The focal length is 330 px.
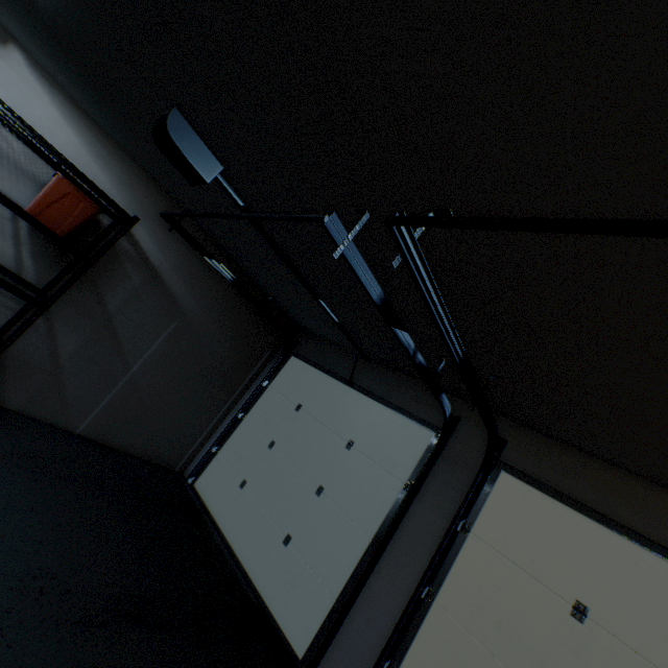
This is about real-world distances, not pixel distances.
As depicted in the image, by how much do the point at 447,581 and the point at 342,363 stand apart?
2.33 m

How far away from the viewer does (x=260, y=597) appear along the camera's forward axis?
9.66 ft

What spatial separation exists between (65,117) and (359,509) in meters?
4.19

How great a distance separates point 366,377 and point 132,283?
8.78 feet

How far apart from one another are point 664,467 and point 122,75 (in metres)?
3.91

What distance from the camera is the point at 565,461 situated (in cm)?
244

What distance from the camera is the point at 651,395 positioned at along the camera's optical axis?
148 cm

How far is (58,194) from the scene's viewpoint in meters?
2.50

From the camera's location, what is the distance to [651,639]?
1791 mm

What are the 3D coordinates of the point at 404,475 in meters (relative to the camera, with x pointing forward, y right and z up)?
(2.93, 0.62, -1.24)

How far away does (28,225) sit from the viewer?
2826 millimetres

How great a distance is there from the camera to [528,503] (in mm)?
2387

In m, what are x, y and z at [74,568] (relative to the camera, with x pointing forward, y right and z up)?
(2.00, -1.56, -1.41)

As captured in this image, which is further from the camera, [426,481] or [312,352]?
[312,352]

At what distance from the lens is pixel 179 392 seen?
407cm

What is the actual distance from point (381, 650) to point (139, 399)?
10.7 feet

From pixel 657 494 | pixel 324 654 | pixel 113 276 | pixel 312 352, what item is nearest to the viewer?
pixel 657 494

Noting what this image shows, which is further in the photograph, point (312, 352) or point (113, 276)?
point (312, 352)

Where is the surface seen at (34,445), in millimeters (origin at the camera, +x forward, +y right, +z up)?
(2824, -2529, -940)

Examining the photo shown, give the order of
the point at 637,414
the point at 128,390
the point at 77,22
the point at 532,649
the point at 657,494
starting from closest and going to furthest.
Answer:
the point at 637,414, the point at 77,22, the point at 532,649, the point at 657,494, the point at 128,390

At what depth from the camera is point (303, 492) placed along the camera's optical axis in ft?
10.9

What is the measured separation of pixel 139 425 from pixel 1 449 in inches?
54.7

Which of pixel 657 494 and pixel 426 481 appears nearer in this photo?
pixel 657 494
